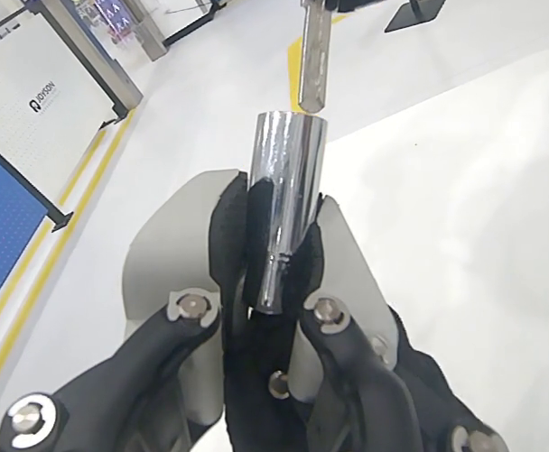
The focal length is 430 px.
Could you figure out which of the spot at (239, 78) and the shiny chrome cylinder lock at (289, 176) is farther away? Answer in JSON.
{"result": "spot at (239, 78)"}
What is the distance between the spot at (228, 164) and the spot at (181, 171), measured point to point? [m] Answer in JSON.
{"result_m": 0.36}
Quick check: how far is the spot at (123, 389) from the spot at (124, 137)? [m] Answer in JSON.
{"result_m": 3.63}
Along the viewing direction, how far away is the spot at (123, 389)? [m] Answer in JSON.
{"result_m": 0.07}
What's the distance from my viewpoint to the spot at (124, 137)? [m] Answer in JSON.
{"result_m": 3.41}
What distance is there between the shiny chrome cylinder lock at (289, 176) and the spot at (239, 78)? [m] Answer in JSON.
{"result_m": 3.05}
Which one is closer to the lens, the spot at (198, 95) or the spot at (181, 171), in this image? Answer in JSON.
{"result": "spot at (181, 171)"}
